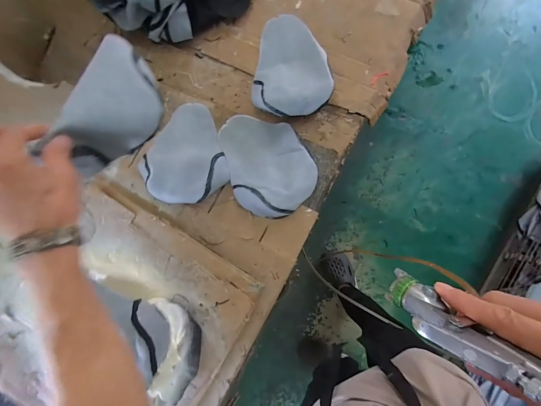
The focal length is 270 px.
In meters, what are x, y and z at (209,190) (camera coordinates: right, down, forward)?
(-0.137, -0.028, 0.609)

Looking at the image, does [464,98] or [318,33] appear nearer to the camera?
[318,33]

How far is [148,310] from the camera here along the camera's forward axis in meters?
0.557

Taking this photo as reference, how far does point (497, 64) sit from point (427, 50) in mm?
336

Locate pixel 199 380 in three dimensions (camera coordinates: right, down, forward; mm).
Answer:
(-162, 406, 617)

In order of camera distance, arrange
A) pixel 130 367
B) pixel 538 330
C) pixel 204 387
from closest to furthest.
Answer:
1. pixel 538 330
2. pixel 130 367
3. pixel 204 387

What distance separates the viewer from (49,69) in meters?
0.807

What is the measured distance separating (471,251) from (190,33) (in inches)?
55.42

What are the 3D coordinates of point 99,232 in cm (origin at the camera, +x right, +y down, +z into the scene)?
(-41.9, 7.2, 66.2)

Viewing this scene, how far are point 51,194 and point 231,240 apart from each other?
40.7 centimetres

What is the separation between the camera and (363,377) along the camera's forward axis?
49.1 centimetres

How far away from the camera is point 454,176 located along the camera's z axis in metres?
1.308

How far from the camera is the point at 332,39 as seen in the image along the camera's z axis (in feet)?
2.329

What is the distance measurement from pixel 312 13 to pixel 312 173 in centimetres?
44.5

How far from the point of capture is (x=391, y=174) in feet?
4.342

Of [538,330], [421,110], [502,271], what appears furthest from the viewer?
[421,110]

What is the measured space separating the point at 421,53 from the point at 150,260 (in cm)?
164.1

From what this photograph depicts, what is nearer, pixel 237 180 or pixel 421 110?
pixel 237 180

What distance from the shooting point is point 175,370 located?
0.547 m

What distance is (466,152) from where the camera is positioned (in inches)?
52.41

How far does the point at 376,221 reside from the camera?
1.320 meters

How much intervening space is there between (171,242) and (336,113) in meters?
0.516
